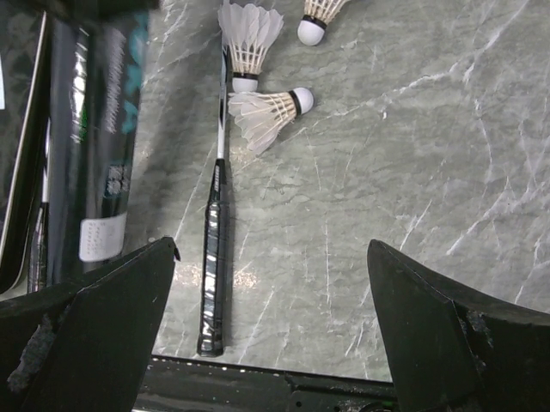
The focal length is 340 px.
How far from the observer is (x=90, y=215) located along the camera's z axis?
0.28m

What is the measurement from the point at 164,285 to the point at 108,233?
0.623 feet

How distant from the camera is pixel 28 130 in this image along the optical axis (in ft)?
1.25

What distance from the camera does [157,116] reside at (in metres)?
0.39

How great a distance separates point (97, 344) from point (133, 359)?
2.5 cm

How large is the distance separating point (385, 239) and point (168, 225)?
0.788 feet

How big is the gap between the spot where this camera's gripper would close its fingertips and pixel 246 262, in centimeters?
23.0

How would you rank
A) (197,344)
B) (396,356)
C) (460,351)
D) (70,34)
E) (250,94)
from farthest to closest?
(197,344) → (250,94) → (70,34) → (396,356) → (460,351)

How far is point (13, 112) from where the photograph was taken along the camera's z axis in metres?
0.39

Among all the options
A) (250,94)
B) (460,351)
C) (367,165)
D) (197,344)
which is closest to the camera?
(460,351)

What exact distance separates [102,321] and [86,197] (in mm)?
217

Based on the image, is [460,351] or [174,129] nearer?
[460,351]

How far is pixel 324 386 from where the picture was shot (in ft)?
1.18

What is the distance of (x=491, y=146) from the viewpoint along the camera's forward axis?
13.28 inches

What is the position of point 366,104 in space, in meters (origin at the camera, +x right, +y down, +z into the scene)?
(0.089, -0.105, 0.354)

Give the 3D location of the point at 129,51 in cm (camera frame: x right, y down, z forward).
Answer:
(-11.5, -11.6, 25.4)

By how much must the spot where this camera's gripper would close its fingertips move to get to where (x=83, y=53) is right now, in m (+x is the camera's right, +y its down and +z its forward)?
(-0.135, -0.125, 0.088)

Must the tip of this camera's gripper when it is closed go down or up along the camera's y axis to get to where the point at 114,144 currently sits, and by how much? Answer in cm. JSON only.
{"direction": "up", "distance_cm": 6.6}

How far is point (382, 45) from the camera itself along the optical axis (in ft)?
1.15

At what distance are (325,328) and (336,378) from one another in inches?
2.21

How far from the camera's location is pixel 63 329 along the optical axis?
0.07m

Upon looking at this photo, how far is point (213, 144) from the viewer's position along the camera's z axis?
0.38m

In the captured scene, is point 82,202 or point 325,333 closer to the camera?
point 82,202

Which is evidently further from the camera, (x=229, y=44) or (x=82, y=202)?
(x=229, y=44)

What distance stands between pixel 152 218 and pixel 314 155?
0.646ft

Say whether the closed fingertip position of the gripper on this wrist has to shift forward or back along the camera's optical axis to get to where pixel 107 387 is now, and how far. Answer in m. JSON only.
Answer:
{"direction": "back", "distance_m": 0.056}

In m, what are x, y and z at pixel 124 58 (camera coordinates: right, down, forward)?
(-0.118, -0.109, 0.252)
